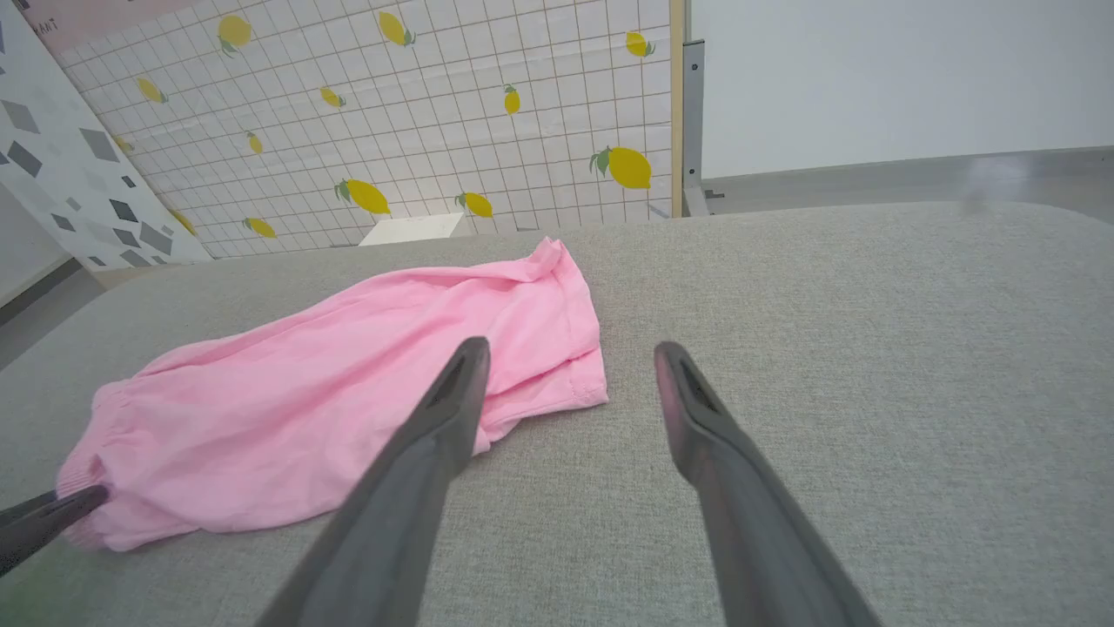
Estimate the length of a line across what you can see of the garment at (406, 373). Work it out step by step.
True size ≈ 29.2 cm
Opposite edges: (103, 483), (592, 306)
Apparent size = √((592 - 103)² + (483 - 306)²) = 520 px
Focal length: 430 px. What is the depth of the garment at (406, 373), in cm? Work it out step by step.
Distance from the camera = focal length × true size / apparent size = 430 × 29.2 / 520 = 24.1 cm
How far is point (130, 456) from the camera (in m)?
0.230
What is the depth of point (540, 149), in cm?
84.4
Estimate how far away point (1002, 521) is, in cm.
16.5
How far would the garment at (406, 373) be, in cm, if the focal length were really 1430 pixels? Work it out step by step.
Distance from the camera = focal length × true size / apparent size = 1430 × 29.2 / 520 = 80.3 cm
